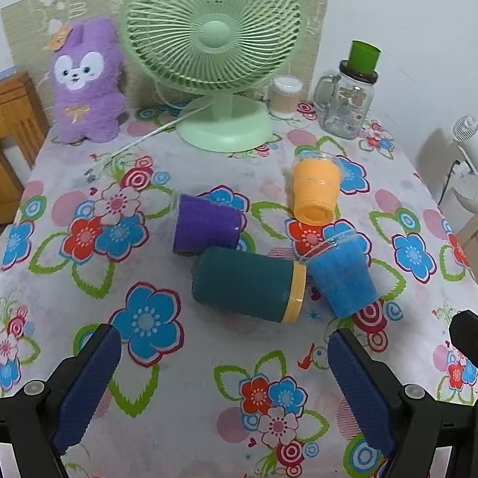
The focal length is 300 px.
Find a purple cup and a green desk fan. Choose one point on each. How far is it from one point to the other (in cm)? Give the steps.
Purple cup: pixel (205, 222), depth ≈ 31.6 cm
Green desk fan: pixel (213, 16), depth ≈ 24.5 cm
Offset across the image ≈ 22.0 cm
Depth offset = 31.6 - 24.5 = 7.1 cm
Straight-line distance = sqrt(offset across the image^2 + depth offset^2) = sqrt(22.0^2 + 7.1^2) = 23.1 cm
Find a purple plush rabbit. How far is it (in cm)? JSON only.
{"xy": [88, 64], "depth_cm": 37.7}
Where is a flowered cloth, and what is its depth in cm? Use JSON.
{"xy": [224, 416], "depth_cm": 26.0}
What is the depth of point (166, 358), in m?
0.29
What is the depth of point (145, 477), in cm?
21.9
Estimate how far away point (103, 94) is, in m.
0.42
